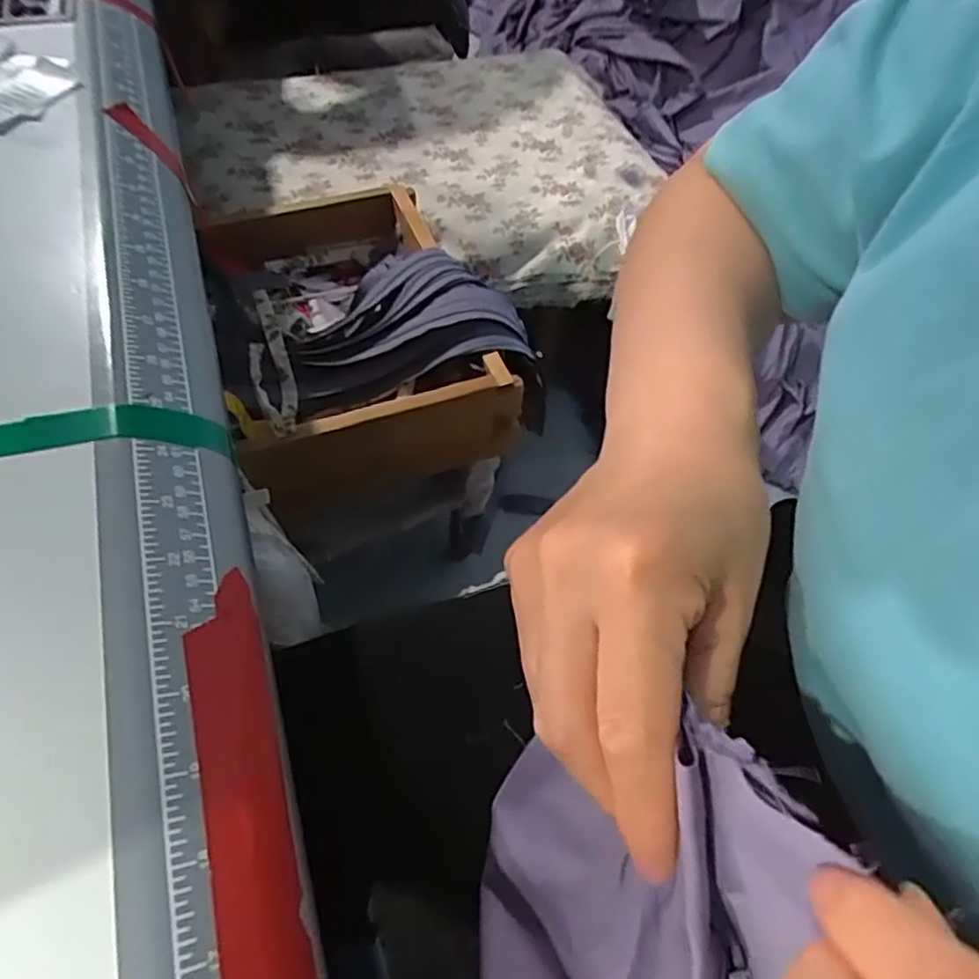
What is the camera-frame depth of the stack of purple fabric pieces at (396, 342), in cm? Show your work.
Edge pixels: (287, 351), (515, 307)
True span parallel to the image plane ~ 22.0 cm
Span in pixels = sqrt((515 - 287)**2 + (351 - 307)**2) = 232 px
Focal length ~ 690 px
Distance from the camera = focal length * true span / span in pixels = 690 * 22.0 / 232 = 65.4 cm
